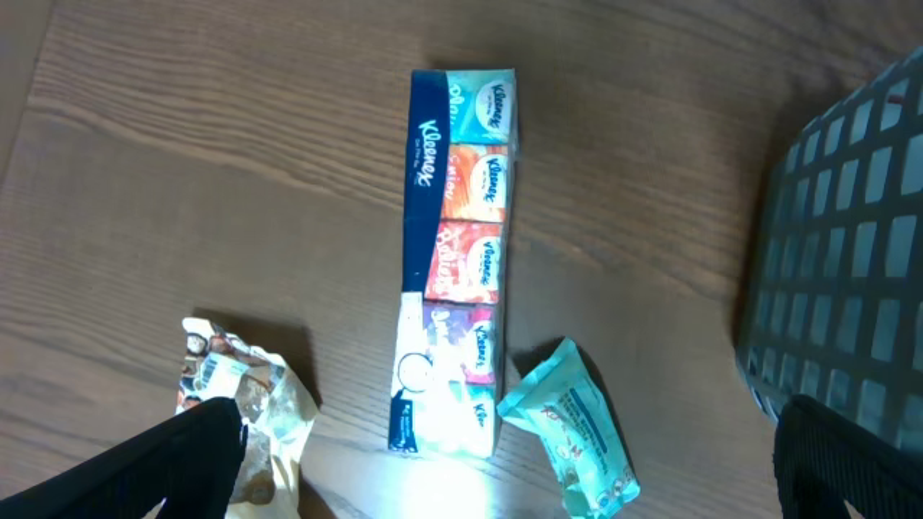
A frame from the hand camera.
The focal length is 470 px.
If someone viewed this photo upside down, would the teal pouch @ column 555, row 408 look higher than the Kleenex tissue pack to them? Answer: Yes.
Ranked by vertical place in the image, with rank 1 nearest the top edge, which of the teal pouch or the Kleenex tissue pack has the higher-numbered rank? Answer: The teal pouch.
